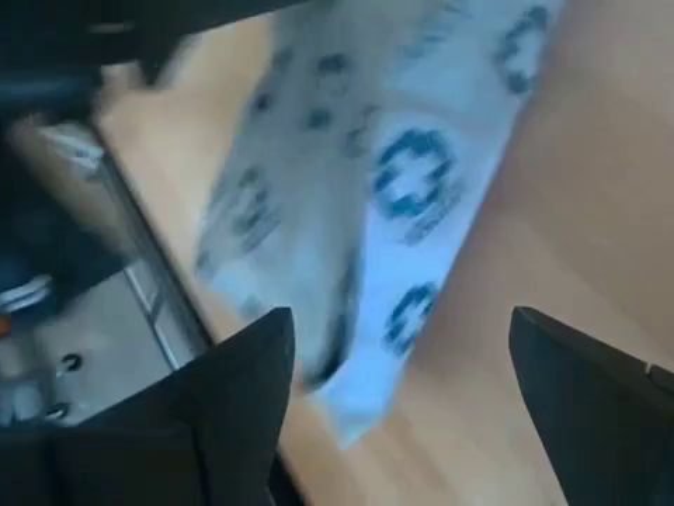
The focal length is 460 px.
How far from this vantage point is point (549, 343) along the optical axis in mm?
89

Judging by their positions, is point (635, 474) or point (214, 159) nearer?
point (635, 474)

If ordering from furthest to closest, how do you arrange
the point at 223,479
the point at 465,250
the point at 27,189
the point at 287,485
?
the point at 287,485 > the point at 465,250 > the point at 27,189 > the point at 223,479

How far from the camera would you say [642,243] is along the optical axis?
117mm

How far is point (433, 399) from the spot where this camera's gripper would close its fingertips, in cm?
7.7

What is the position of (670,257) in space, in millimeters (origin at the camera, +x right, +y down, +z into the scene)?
(88, 1, 113)

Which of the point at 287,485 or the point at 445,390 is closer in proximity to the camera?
the point at 445,390

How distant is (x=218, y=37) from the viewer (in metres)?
0.27

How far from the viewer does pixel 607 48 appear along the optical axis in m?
0.12

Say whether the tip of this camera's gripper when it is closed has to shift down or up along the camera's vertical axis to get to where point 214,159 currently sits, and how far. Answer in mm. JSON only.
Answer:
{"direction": "up", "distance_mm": 75}

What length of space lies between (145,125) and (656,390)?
14.55 inches

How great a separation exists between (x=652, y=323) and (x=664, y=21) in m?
0.08

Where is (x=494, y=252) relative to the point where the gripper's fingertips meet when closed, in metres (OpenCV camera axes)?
(0.035, -0.017, 0.041)

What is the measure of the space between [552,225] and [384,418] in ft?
0.35

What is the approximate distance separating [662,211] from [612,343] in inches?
1.54

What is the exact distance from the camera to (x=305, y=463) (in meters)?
0.23

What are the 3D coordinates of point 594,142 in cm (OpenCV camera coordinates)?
(7.5, -3.2, 12.5)

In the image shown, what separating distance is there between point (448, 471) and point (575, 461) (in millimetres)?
97

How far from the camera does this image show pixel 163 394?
0.211 ft

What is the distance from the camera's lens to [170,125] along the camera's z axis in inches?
12.75

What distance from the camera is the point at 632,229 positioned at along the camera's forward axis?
0.390 ft

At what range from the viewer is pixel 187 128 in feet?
1.00

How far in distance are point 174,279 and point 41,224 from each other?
21.2 centimetres

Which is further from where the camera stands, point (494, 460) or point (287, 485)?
point (287, 485)

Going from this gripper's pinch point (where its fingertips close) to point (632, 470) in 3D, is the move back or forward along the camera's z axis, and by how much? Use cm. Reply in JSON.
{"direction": "back", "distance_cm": 4.2}

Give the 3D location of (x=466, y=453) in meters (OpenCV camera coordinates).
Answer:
(0.048, 0.073, 0.162)

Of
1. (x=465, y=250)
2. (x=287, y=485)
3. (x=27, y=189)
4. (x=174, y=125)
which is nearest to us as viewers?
(x=27, y=189)
